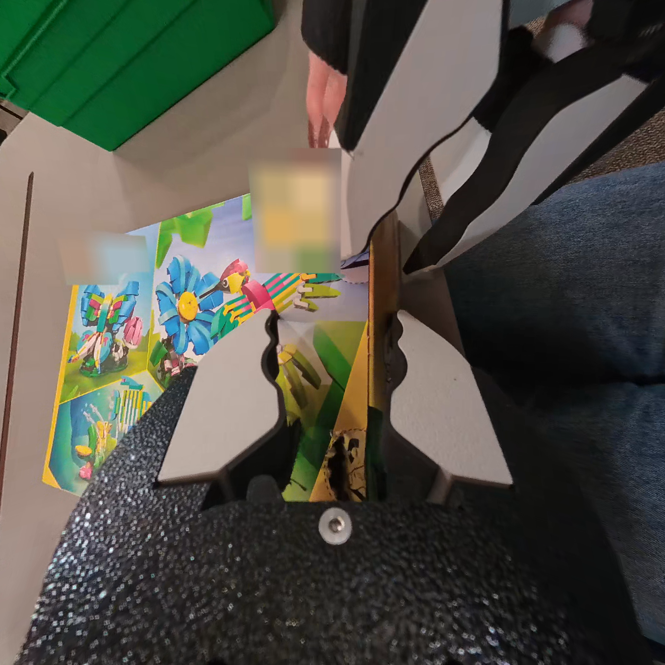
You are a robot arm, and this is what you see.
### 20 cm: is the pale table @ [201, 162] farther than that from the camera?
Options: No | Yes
Yes

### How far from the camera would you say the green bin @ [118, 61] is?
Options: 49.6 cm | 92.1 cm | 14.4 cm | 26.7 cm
26.7 cm

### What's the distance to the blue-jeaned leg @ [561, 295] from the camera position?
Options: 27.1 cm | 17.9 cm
27.1 cm

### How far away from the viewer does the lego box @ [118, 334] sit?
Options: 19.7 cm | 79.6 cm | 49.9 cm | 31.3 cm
19.7 cm

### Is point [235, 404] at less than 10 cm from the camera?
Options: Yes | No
Yes

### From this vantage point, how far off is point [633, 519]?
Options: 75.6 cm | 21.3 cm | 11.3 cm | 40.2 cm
21.3 cm

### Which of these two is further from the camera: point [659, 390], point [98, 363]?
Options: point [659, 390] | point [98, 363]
point [659, 390]

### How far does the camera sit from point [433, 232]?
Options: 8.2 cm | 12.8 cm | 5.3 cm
12.8 cm

